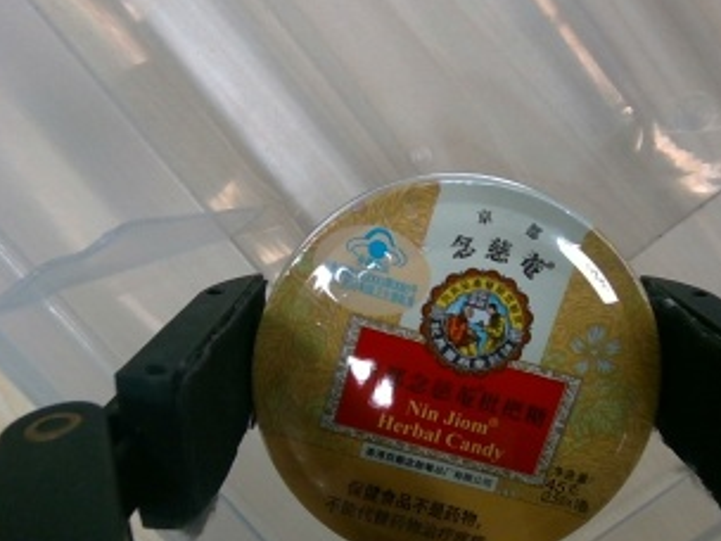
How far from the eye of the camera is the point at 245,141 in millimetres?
174

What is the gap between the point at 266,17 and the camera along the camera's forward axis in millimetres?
168

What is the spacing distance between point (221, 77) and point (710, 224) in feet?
0.563

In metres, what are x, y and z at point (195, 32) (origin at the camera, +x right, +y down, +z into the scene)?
(-0.052, -0.076, 0.170)

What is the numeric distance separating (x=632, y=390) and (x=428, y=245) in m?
0.041

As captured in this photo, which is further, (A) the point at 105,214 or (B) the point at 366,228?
(A) the point at 105,214

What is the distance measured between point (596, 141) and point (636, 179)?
0.019 metres

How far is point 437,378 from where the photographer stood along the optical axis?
8.2cm

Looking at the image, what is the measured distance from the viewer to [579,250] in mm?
79

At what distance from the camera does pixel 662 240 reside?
16.9cm

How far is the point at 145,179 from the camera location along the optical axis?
0.586ft

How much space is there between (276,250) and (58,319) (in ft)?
0.266

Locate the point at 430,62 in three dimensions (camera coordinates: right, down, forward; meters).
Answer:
(0.023, -0.067, 0.166)

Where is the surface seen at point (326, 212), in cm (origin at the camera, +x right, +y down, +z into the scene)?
(-1.1, -2.0, 17.6)

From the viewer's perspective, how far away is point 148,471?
0.227ft

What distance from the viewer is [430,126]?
0.169m

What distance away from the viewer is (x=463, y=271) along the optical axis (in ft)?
0.262

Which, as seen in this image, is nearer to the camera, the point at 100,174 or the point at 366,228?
the point at 366,228

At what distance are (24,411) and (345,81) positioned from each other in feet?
0.537

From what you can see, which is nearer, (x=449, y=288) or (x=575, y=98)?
(x=449, y=288)

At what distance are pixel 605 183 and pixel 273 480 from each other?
15.9cm
